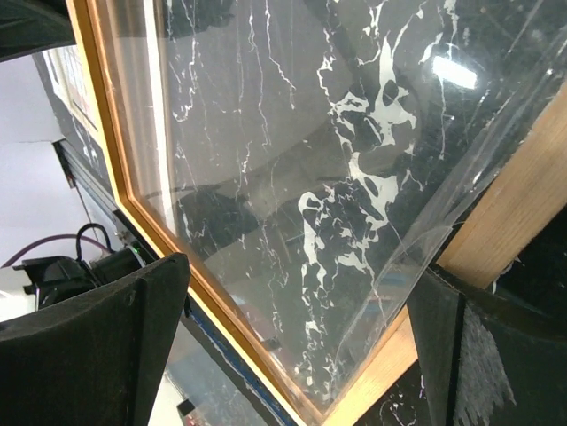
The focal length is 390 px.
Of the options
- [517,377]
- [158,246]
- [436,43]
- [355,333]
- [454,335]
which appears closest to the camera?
[517,377]

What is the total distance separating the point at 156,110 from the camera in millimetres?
304

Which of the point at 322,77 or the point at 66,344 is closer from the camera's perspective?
the point at 66,344

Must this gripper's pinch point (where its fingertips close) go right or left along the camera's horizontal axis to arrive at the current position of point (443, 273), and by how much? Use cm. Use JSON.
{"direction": "right", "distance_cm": 4.5}

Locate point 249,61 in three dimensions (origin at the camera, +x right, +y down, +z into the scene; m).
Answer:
(-0.017, -0.077, 0.199)

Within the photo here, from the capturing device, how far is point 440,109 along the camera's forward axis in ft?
0.424

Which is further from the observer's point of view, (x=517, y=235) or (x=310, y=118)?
(x=310, y=118)

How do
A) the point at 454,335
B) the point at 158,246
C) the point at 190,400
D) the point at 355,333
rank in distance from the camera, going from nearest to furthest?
the point at 454,335
the point at 355,333
the point at 158,246
the point at 190,400

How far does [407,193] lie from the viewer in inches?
6.10

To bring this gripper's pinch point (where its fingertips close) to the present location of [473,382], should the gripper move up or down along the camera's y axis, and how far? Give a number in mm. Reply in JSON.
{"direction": "down", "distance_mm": 19}

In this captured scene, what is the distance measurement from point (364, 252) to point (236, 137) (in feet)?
0.351

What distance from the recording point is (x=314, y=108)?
0.178 meters

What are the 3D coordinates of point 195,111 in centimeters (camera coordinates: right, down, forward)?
(-5.9, -6.9, 26.7)

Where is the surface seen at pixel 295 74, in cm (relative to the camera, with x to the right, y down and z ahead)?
(0.6, -6.3, 17.8)

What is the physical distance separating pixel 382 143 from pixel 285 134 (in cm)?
6.2

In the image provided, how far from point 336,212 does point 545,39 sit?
4.59 inches

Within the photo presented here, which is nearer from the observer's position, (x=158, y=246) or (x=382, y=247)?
(x=382, y=247)

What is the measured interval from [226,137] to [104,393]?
0.596ft

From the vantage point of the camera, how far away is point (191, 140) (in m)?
0.290

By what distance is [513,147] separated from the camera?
0.114m

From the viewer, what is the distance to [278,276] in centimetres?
27.5

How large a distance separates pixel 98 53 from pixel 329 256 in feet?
0.848

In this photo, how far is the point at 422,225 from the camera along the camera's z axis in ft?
0.509

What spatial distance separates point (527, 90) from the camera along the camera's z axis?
4.17 inches

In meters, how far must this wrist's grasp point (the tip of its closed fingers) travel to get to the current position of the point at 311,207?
0.066

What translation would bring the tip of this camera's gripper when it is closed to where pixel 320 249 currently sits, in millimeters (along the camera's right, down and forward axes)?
(17, 2, 72)
